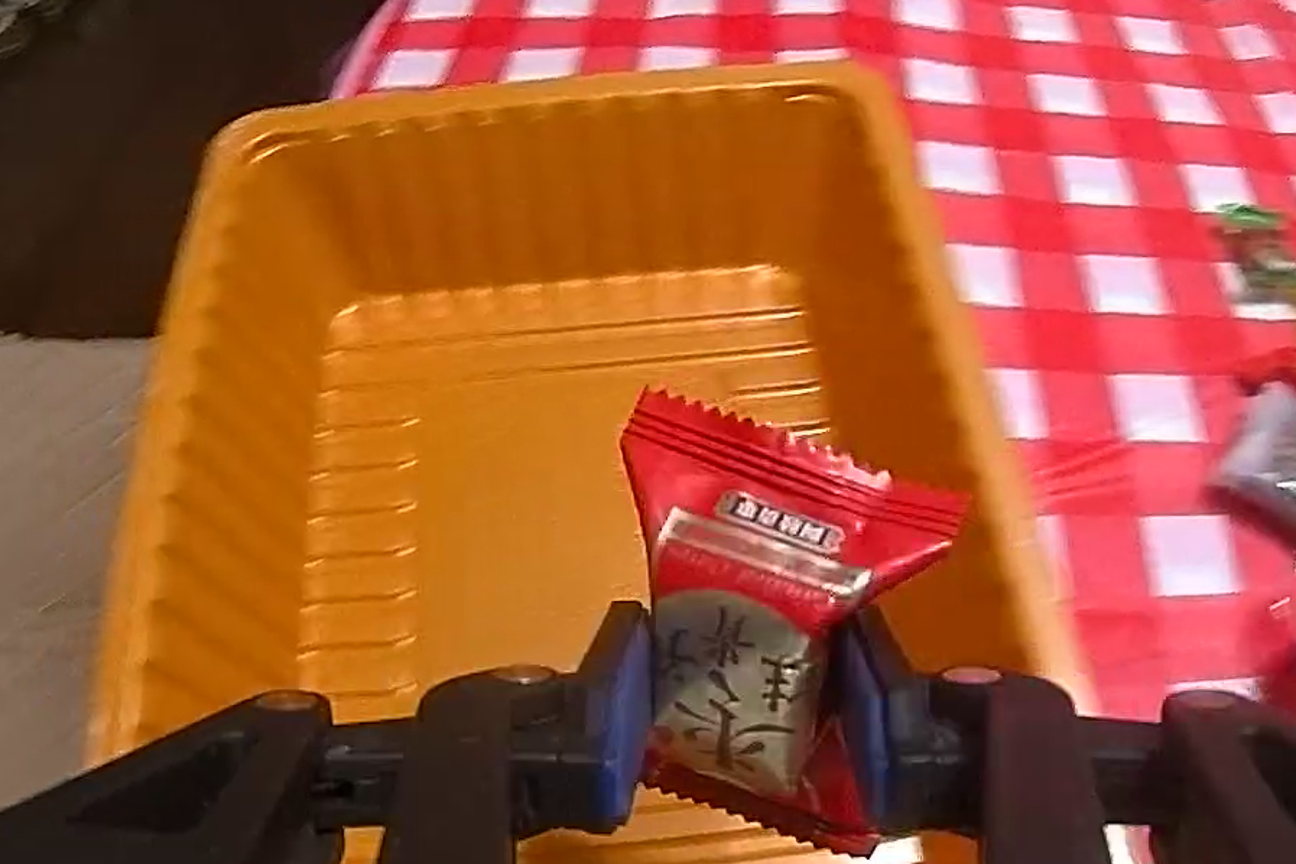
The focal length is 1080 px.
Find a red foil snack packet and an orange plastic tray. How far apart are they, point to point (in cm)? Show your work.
Red foil snack packet: at (769, 536), depth: about 14.8 cm
Orange plastic tray: at (424, 308), depth: about 35.5 cm
Difference in the image plane: about 12.0 cm
Depth difference = 35.5 - 14.8 = 20.7 cm
Straight-line distance = sqrt(difference in the image plane^2 + depth difference^2) = sqrt(12.0^2 + 20.7^2) = 23.9 cm
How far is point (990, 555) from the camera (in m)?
0.236
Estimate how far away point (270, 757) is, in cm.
8.3
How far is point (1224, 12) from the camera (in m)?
0.497
